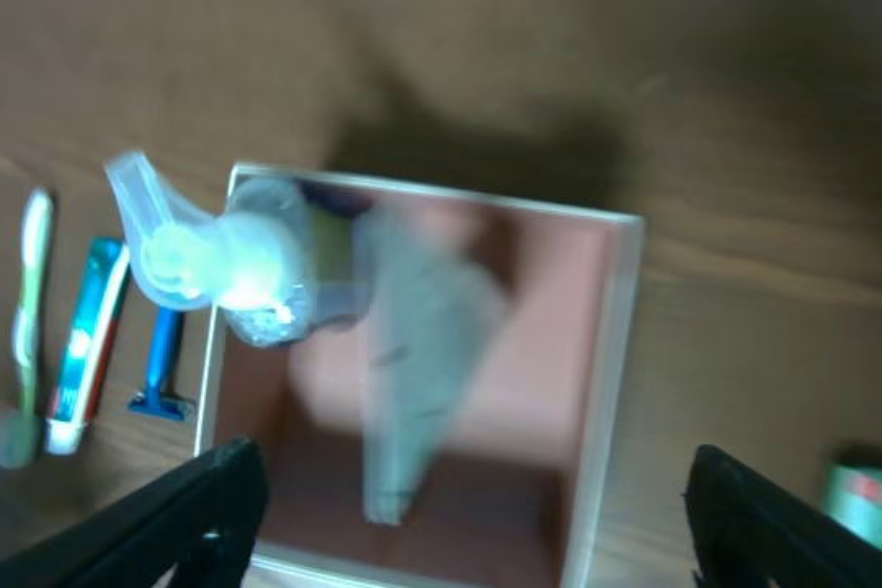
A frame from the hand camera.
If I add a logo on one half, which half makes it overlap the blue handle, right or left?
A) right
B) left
B
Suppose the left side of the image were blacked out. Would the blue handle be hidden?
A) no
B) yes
B
